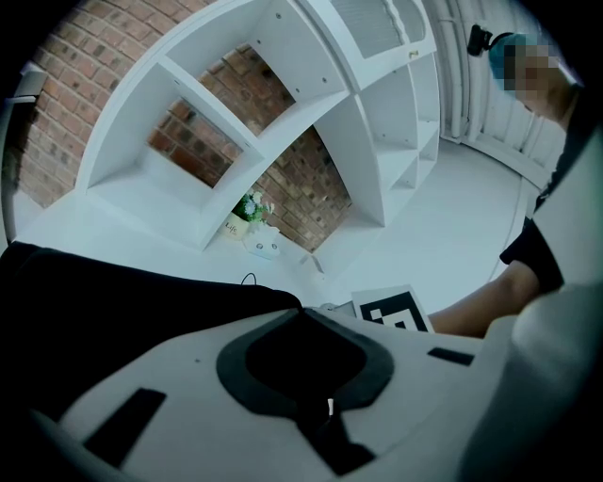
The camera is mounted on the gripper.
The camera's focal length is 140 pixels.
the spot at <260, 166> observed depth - 10 inches
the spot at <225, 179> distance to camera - 14 inches
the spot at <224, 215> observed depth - 11 inches
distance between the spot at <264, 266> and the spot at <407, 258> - 28 inches
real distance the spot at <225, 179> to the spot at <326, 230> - 30 inches
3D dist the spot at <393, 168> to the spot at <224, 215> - 27 inches
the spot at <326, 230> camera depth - 39 inches
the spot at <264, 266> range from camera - 19 inches
